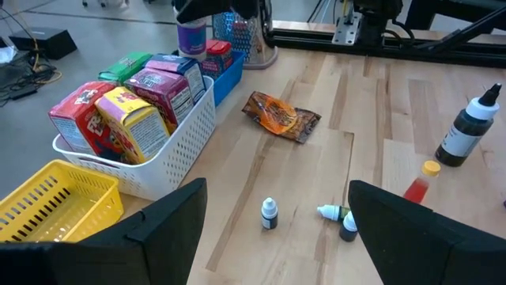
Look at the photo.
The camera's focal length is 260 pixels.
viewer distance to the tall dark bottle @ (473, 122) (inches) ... 12
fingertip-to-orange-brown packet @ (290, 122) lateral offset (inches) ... 2 to the right
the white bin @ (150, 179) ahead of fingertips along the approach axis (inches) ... 7
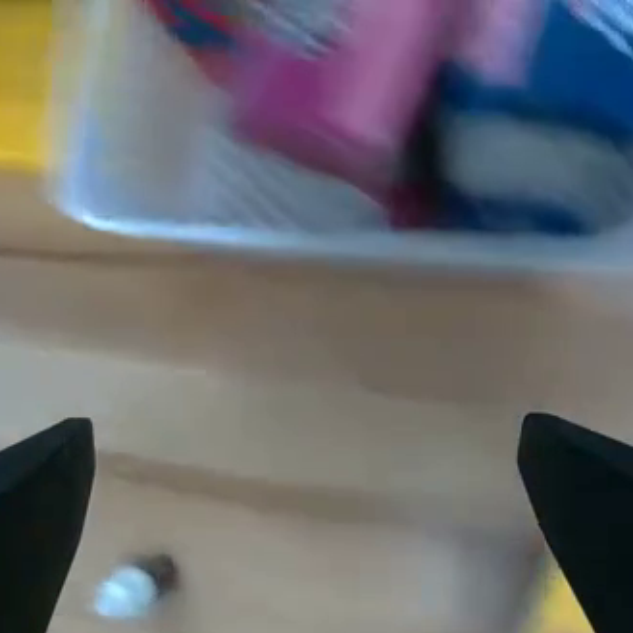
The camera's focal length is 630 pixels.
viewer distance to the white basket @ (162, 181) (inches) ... 11
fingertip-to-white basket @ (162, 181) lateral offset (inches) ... 2 to the left
